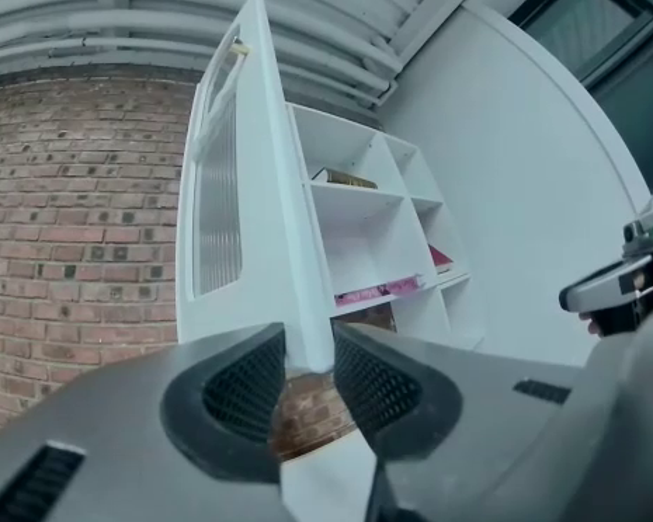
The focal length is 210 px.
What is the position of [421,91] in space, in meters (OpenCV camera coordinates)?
(0.673, -1.089, 1.084)

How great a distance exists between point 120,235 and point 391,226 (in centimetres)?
91.4

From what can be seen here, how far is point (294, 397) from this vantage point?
0.640 meters

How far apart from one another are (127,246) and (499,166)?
5.156 feet

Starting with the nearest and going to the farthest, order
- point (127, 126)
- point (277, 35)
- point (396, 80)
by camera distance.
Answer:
point (127, 126), point (277, 35), point (396, 80)

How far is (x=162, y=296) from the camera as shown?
1.667 ft

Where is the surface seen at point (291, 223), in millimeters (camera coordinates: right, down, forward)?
(-20, -21, 120)

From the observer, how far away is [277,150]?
0.412 ft

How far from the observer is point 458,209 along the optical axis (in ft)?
3.525

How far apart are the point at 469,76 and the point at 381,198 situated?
41.51 inches

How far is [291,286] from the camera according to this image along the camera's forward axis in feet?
0.388

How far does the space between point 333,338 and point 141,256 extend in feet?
2.174

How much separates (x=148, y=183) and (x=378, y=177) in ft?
2.815

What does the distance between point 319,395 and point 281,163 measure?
764mm

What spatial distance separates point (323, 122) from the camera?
0.652 metres

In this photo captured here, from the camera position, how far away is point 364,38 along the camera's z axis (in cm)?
100.6

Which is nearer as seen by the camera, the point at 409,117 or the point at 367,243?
the point at 367,243

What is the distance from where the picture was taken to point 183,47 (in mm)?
553

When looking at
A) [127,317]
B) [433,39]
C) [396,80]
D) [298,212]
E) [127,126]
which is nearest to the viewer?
[298,212]

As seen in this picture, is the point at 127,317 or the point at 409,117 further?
the point at 409,117

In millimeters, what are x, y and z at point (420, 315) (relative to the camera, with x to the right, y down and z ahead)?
(328, 195, 727)

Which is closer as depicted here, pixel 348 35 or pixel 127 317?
pixel 127 317

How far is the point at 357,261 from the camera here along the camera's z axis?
0.825m
